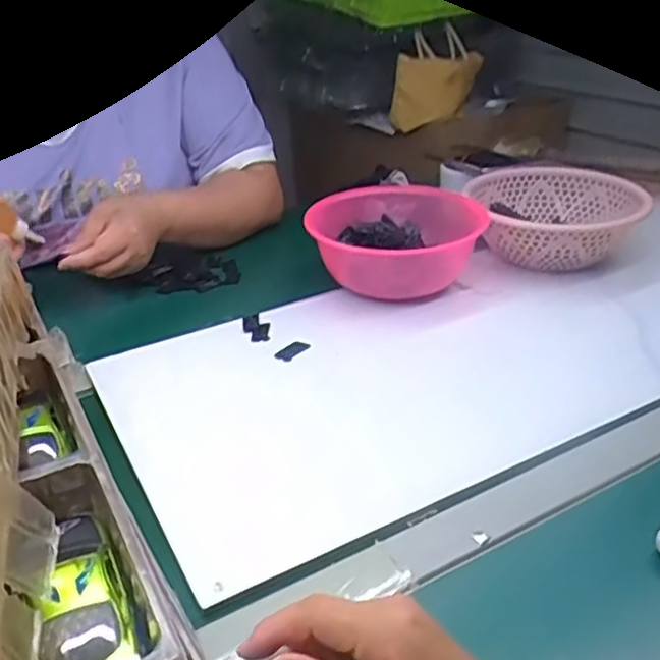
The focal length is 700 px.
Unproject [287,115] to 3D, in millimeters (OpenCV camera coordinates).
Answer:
(-104, -528, 1716)

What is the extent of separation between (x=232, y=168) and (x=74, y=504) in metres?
0.62

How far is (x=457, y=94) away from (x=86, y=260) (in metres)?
0.98

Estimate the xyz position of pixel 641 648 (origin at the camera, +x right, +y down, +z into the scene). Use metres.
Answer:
(0.202, 0.207, 0.454)

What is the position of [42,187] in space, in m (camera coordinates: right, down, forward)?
(-0.350, -0.173, 0.849)

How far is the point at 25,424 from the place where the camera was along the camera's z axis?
17.11 inches

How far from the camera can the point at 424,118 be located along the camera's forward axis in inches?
55.95

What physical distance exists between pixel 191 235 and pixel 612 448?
573 mm

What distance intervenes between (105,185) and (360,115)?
2.340ft

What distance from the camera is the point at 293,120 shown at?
171.4cm

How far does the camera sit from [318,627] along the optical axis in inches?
11.72

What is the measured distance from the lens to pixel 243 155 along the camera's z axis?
94.2 cm

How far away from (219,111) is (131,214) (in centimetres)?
24.7

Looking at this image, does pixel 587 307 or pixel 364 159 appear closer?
pixel 587 307

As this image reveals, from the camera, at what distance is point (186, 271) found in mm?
843

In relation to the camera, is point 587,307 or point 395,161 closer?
point 587,307

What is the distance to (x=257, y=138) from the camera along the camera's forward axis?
37.53 inches

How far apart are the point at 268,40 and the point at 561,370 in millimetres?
1122

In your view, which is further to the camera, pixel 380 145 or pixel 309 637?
pixel 380 145

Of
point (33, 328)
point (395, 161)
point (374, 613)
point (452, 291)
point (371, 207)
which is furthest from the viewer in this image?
point (395, 161)

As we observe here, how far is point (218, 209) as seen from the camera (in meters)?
0.90

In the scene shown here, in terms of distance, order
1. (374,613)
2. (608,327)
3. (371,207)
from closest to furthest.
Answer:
(374,613)
(608,327)
(371,207)

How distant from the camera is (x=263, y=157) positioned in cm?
94.9
